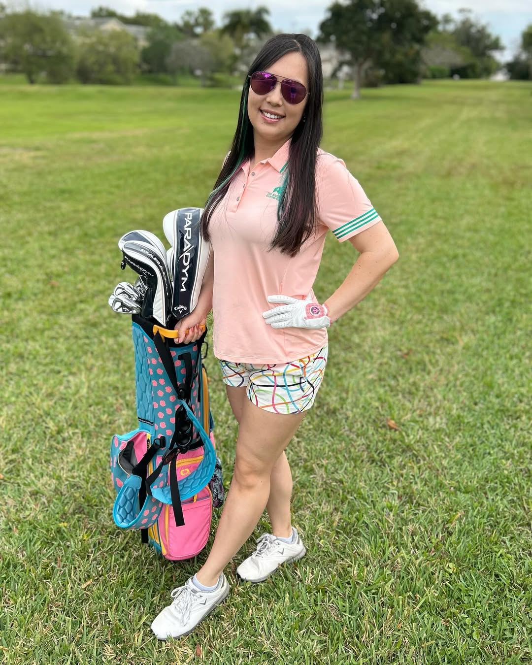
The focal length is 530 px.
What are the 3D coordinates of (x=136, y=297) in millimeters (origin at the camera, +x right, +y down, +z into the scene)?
(-433, -116, 1754)

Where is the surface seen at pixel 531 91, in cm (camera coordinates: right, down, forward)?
(1975, -1792, 3903)

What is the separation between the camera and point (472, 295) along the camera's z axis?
4738mm

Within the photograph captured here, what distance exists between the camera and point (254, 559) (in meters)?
2.07

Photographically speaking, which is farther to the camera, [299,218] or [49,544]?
[49,544]

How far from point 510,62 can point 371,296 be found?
79.3m

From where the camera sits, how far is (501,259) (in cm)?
566

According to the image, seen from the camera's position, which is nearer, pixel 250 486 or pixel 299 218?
pixel 299 218

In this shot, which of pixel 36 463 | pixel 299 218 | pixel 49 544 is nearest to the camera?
pixel 299 218

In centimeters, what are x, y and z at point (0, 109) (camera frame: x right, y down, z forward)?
(-1054, -888, 2088)

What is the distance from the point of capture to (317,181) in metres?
1.53

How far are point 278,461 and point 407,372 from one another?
1782 mm

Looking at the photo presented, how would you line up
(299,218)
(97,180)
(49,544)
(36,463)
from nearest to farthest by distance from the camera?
(299,218), (49,544), (36,463), (97,180)

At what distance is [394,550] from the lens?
2.17 meters

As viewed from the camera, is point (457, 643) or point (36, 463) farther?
point (36, 463)

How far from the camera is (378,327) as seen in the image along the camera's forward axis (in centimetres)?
418

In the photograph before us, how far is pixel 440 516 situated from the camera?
7.68 feet

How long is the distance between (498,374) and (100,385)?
2575mm

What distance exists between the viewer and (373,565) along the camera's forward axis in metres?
2.10

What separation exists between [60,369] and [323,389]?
172 cm

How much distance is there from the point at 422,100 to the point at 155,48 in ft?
118

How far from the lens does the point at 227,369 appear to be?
1798mm

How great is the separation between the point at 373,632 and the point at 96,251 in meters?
4.77
